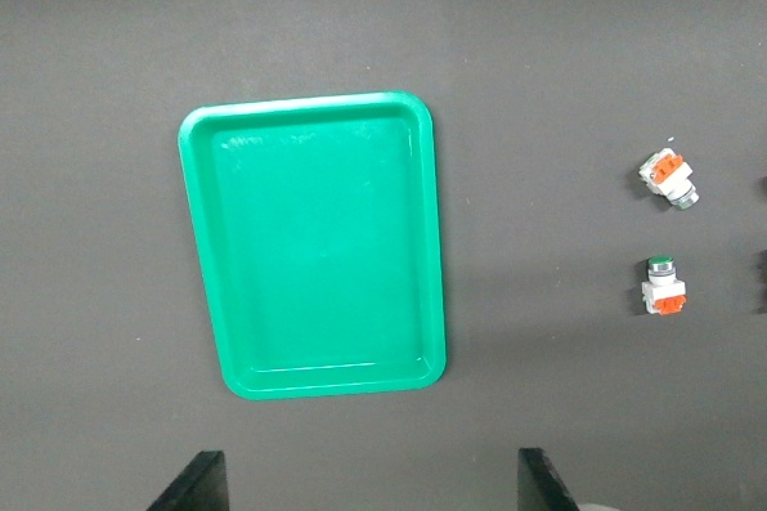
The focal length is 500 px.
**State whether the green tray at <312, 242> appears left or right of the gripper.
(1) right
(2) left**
2

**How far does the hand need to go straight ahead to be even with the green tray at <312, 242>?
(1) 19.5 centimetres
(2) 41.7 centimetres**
2

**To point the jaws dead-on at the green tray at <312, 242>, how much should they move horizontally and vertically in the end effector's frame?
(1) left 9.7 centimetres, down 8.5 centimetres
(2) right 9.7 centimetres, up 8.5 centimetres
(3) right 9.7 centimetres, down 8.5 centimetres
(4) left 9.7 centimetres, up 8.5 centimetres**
4

